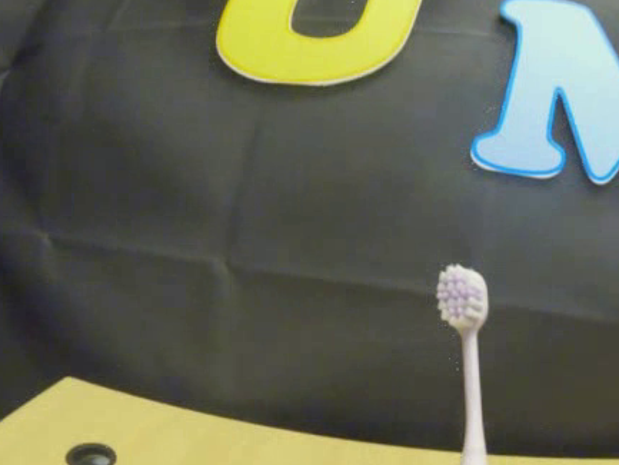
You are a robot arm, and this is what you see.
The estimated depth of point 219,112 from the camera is 65 cm.
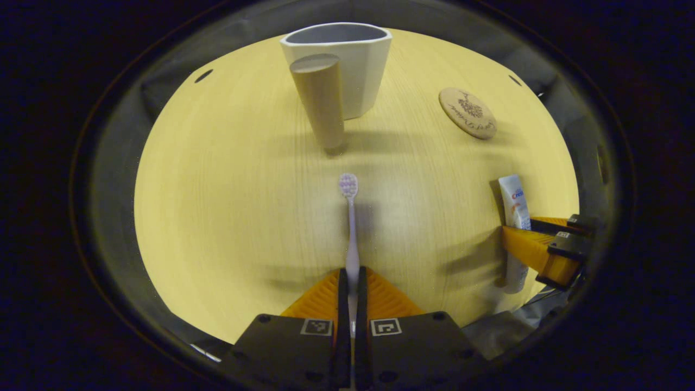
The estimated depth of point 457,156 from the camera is 15 cm.
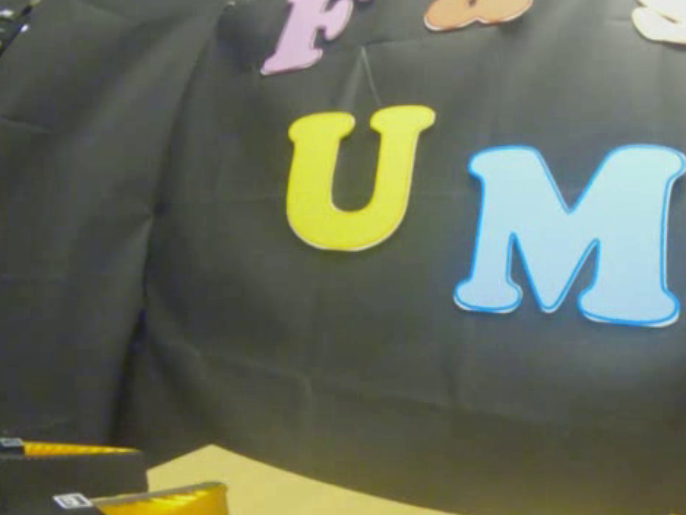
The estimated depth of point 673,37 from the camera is 62 cm.
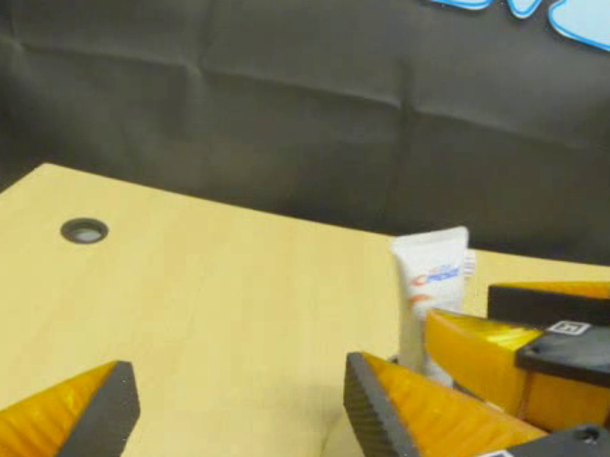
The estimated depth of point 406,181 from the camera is 73 cm.
